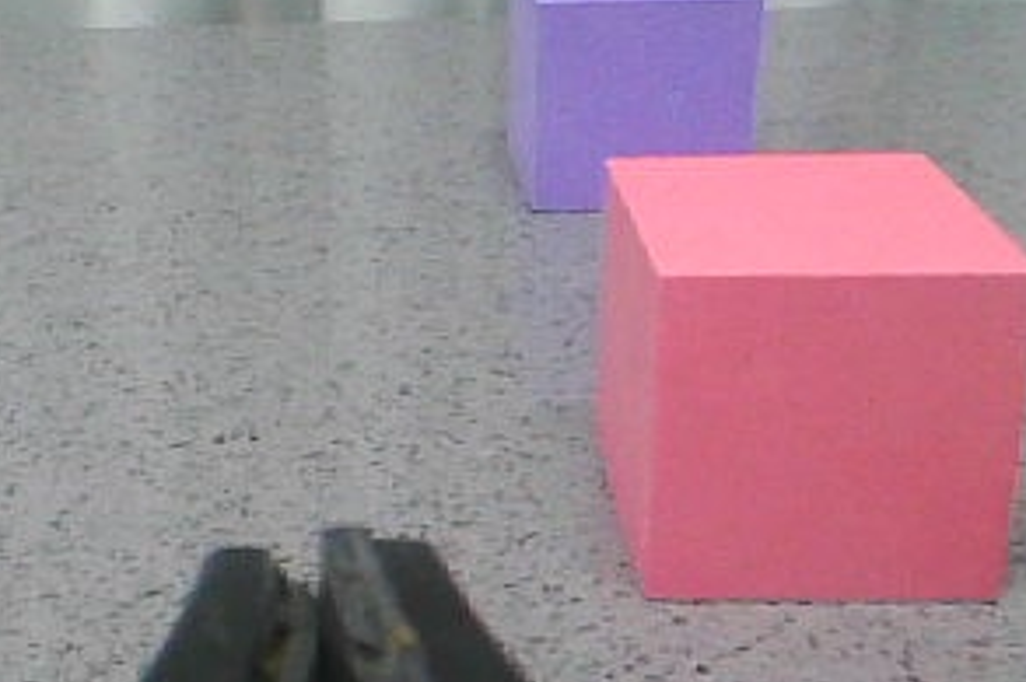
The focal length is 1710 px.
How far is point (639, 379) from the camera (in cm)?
29.9
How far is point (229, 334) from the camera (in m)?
0.41
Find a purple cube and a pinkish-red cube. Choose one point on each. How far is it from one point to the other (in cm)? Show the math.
Purple cube: at (632, 47), depth ~ 46.3 cm
Pinkish-red cube: at (817, 313), depth ~ 27.6 cm
Offset in the image plane ~ 6.7 cm
Depth offset = 46.3 - 27.6 = 18.7 cm
Distance = sqrt(offset in the image plane**2 + depth offset**2) = sqrt(6.7**2 + 18.7**2) = 19.9 cm
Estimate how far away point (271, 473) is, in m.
0.34
